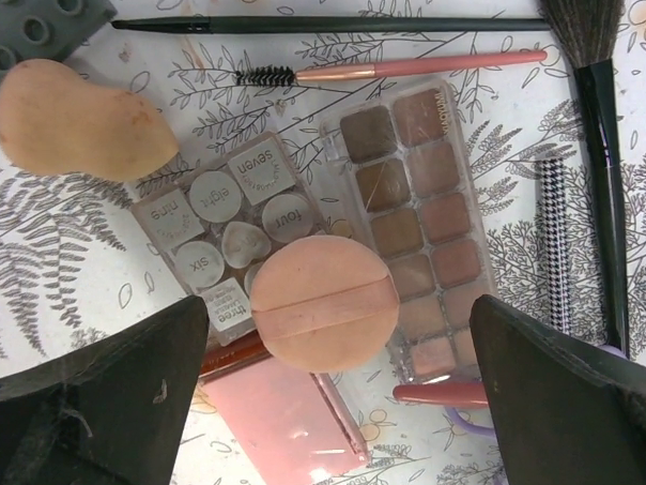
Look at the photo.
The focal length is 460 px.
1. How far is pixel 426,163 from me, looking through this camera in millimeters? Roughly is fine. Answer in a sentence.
The camera is separated from pixel 426,163 by 179 mm.
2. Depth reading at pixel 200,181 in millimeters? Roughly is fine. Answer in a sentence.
In camera coordinates, pixel 200,181 has a depth of 179 mm.
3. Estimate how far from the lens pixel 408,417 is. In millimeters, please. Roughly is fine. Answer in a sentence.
Pixel 408,417 lies at roughly 227 mm from the camera.
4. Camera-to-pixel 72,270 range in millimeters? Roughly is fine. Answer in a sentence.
Looking through the camera, pixel 72,270 is about 203 mm away.
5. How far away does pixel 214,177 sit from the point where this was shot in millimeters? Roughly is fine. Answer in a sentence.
Pixel 214,177 sits 179 mm from the camera.
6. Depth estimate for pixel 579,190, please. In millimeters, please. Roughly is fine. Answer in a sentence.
The camera sees pixel 579,190 at a depth of 192 mm.
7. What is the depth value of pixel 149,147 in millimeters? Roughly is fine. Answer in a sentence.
The distance between the camera and pixel 149,147 comes out to 164 mm.
